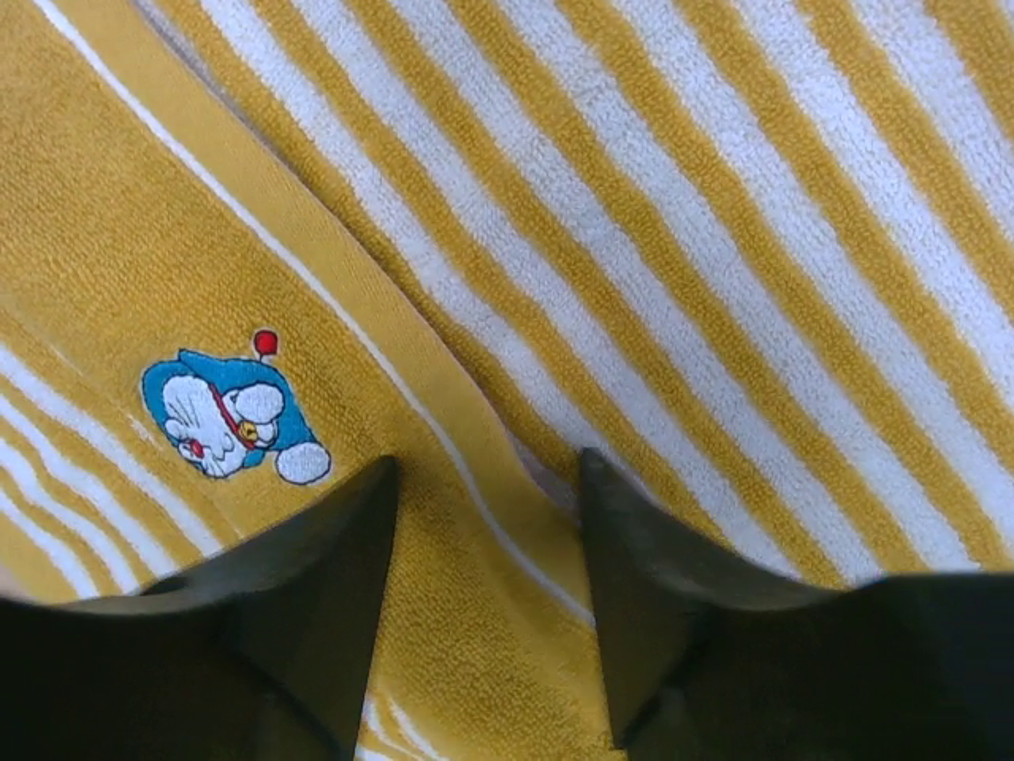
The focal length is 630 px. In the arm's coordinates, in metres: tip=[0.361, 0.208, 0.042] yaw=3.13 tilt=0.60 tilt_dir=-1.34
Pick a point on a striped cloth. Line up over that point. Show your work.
Striped cloth: pixel (694, 238)
Where the gripper would land: (488, 466)
Offset right in the picture ≈ 0.044 m
Offset up in the picture ≈ 0.053 m
Picture right, in the arm's axes = (cos(yaw), sin(yaw)) = (cos(3.13), sin(3.13)) = (-1.000, 0.012)
Picture up, in the arm's axes = (-sin(yaw), cos(yaw)) = (-0.012, -1.000)
Move = offset right × picture right + offset up × picture up = 0.044 × (-1.000, 0.012) + 0.053 × (-0.012, -1.000) = (-0.045, -0.052) m
New position = tip + move = (0.361, 0.208) + (-0.045, -0.052) = (0.316, 0.156) m
Distance to move = √((-0.045)² + (-0.052)²) = 0.069 m
Lined up to begin with (within 0.02 m)? 0.069 ≥ 0.02, so no
